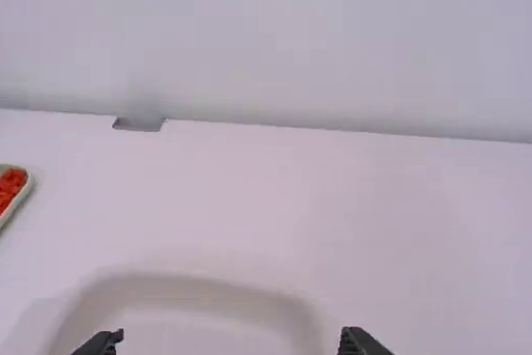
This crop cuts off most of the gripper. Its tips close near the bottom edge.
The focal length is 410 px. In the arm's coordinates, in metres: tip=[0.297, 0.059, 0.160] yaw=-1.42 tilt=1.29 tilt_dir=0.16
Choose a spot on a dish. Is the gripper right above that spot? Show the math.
Dish: at (197, 348)
Going straight down, the gripper lands: below the picture
Gap right in the picture ≈ -0.033 m
Gap up in the picture ≈ 0.105 m
Picture right, in the arm's axes = (cos(yaw), sin(yaw)) = (cos(-1.42), sin(-1.42)) = (0.150, -0.989)
Picture up, in the arm's axes = (-sin(yaw), cos(yaw)) = (0.989, 0.150)
Move = gap right × picture right + gap up × picture up = -0.033 × (0.150, -0.989) + 0.105 × (0.989, 0.150) = (0.099, 0.048) m
Goal = tip + move = (0.297, 0.059) + (0.099, 0.048) = (0.396, 0.107) m
Distance to move = √(0.099² + 0.048²) = 0.110 m
Lined up (within 0.02 m)? 0.110 ≥ 0.02, so no
